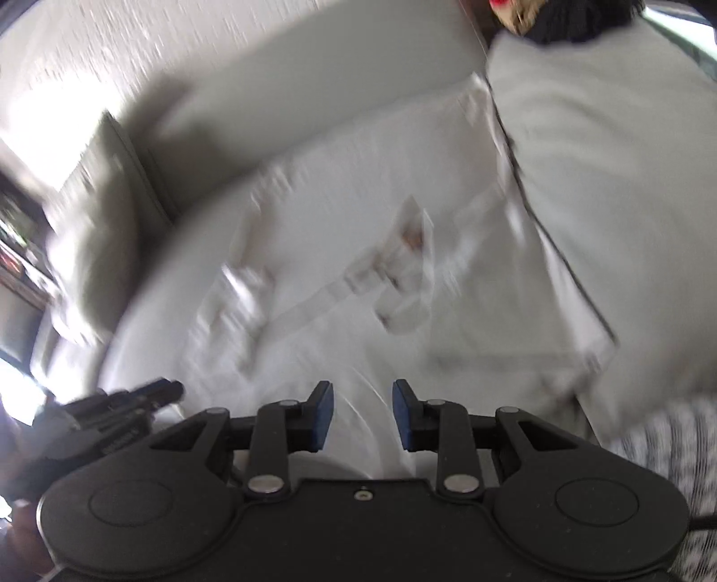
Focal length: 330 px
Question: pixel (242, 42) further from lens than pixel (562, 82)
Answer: Yep.

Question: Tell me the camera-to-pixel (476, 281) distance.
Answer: Around 0.275 metres.

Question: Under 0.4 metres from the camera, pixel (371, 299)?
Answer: Yep.

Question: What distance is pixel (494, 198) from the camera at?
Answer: Its depth is about 0.324 metres.

